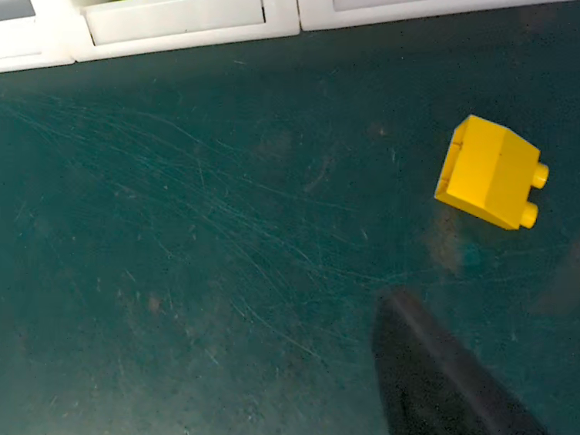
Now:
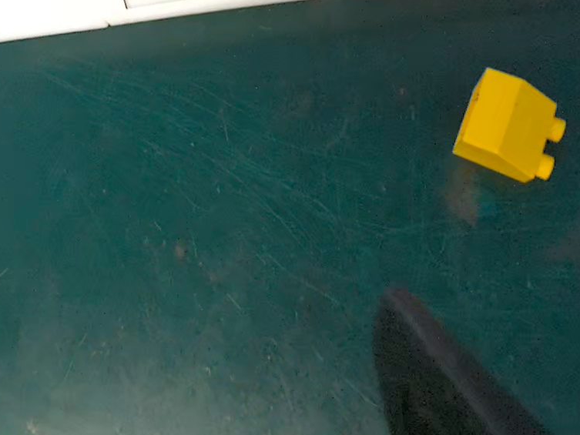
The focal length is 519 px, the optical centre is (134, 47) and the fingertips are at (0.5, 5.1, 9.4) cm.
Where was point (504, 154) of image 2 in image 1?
[490, 205]
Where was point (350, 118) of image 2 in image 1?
[330, 160]
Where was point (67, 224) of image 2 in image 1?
[35, 274]
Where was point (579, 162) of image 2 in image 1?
[562, 209]
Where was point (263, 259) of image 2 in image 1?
[241, 312]
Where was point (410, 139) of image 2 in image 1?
[390, 183]
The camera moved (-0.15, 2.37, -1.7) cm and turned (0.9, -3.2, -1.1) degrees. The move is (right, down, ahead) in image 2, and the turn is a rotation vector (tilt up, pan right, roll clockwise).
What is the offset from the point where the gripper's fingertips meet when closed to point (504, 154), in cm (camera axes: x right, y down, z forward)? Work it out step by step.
Match in image 1: (490, 205)
Lens distortion: small
Corrected for the turn = (490, 205) rotated by (-0.9, 3.2, 1.1) degrees = (533, 228)
Shift in y = 228 - 154 = 74 px
Pixels from centre = 228 - 47 = 181 px
Depth = (focal length * move down - pixels from centre * move ahead) / shift = (519 * 2.37 - 181 * (-1.7)) / 74 = (1230.03 - (-307.7)) / 74 = 1537.73 / 74 = 20.8 cm
Right of the camera ~ 14.9 cm
Down from the camera ~ 4.0 cm
From the fingertips = (right, down, depth) - fingertips = (14.9, 4.0, 20.8) - (0.5, 5.1, 9.4) = (14.4, -1.1, 11.4) cm
Would closing now pinch that exact spot? no
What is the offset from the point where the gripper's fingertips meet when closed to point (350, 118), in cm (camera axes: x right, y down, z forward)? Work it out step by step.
Match in image 1: (330, 160)
Lens distortion: small
Corrected for the turn = (330, 160) rotated by (-0.9, 3.2, 1.1) degrees = (362, 175)
Shift in y = 175 - 118 = 57 px
Pixels from centre = 175 - 47 = 128 px
Depth = (focal length * move down - pixels from centre * move ahead) / shift = (519 * 2.37 - 128 * (-1.7)) / 57 = (1230.03 - (-217.6)) / 57 = 1447.63 / 57 = 25.4 cm
Right of the camera ~ 10.6 cm
Down from the camera ~ 3.3 cm
From the fingertips = (right, down, depth) - fingertips = (10.6, 3.3, 25.4) - (0.5, 5.1, 9.4) = (10.1, -1.8, 16.0) cm
Would closing now pinch that exact spot? no
